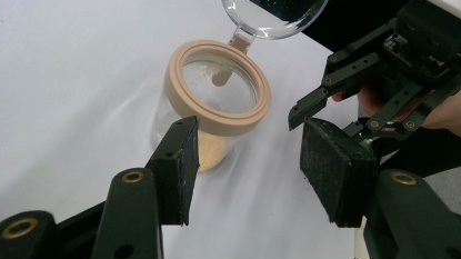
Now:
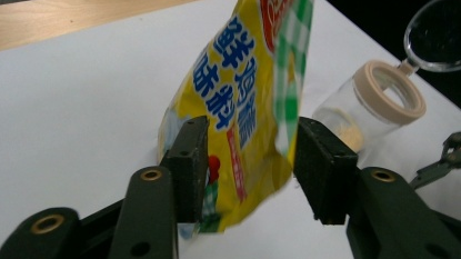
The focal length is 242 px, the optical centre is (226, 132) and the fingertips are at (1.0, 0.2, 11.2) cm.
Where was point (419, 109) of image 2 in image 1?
[260, 105]
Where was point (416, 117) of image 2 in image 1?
[256, 121]
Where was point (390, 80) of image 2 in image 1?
[228, 63]
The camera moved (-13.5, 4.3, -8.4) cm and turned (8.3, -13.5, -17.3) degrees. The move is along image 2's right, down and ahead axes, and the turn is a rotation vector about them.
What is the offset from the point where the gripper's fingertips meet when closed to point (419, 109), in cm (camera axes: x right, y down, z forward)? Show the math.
Same point in image 1: (260, 105)
Lens distortion: small
Without the rotation = (260, 105) rotated by (-8.3, 13.5, 17.3) degrees = (322, 160)
Disparity in x = 322 − 419 = -97 px
Pixels from centre = 322 − 226 = 96 px
Depth = (focal length × move right − pixels from centre × move ahead) ÷ disparity = (242 × (-13.5) − 96 × (-8.4)) ÷ (-97) = (-3267 − (-806.4)) ÷ (-97) = -2460.6 ÷ (-97) = 25.4 cm
Right of the camera ≈ 20.5 cm
Down from the camera ≈ -2.4 cm
From the fingertips = (right, down, depth) − fingertips = (20.5, -2.4, 25.4) − (1.0, 0.2, 11.2) = (19.5, -2.6, 14.2) cm
Between the fingers? no
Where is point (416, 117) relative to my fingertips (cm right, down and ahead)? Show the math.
Same point in image 1: (256, 121)
Lens distortion: small
Without the rotation = (256, 121) rotated by (-8.3, 13.5, 17.3) degrees = (313, 175)
Disparity in x = 313 − 416 = -103 px
Pixels from centre = 313 − 226 = 87 px
Depth = (focal length × move right − pixels from centre × move ahead) ÷ disparity = (242 × (-13.5) − 87 × (-8.4)) ÷ (-103) = (-3267 − (-730.8)) ÷ (-103) = -2536.2 ÷ (-103) = 24.6 cm
Right of the camera ≈ 19.5 cm
Down from the camera ≈ -1.6 cm
From the fingertips = (right, down, depth) − fingertips = (19.5, -1.6, 24.6) − (1.0, 0.2, 11.2) = (18.5, -1.8, 13.4) cm
Between the fingers? no
